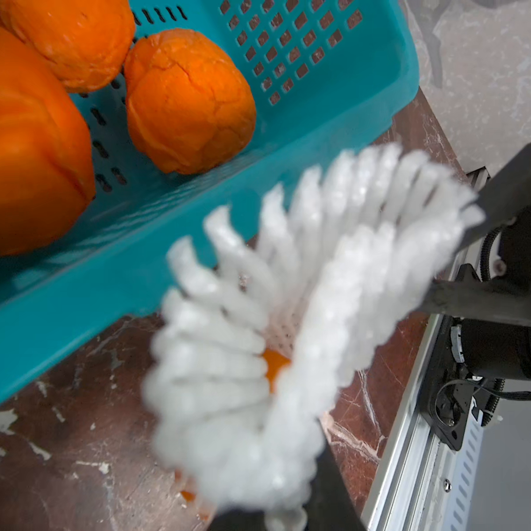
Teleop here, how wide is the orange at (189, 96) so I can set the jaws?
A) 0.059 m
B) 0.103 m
A)
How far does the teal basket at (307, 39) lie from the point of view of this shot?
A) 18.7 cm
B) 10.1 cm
A)
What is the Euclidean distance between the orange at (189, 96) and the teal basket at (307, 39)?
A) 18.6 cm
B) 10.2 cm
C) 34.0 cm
B)
